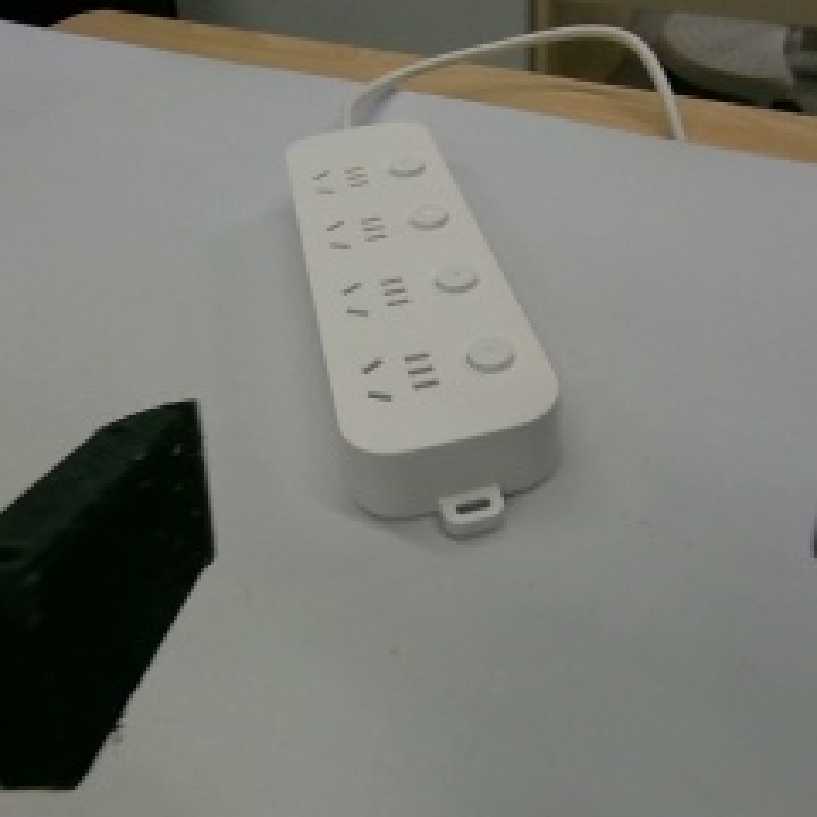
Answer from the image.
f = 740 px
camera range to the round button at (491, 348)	9 inches
